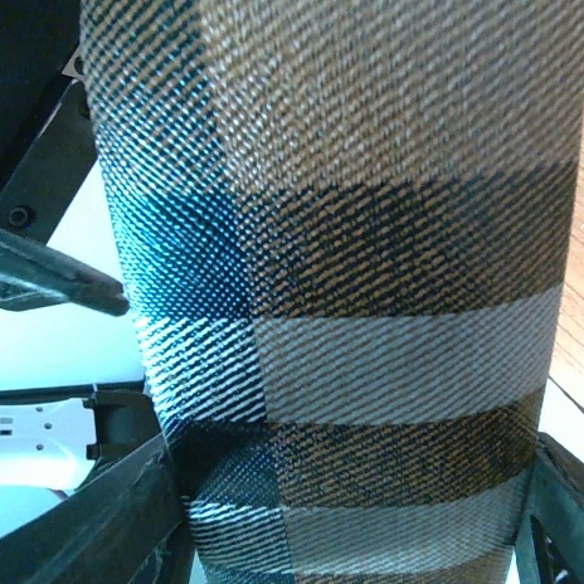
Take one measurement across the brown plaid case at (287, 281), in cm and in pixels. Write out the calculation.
Physical span: about 5.9 cm
Edge pixels: (126, 281), (561, 281)
Span in pixels = 561 - 126 = 435 px
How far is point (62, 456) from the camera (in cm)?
39.8
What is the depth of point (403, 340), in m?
0.064
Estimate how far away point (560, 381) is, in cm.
23.5
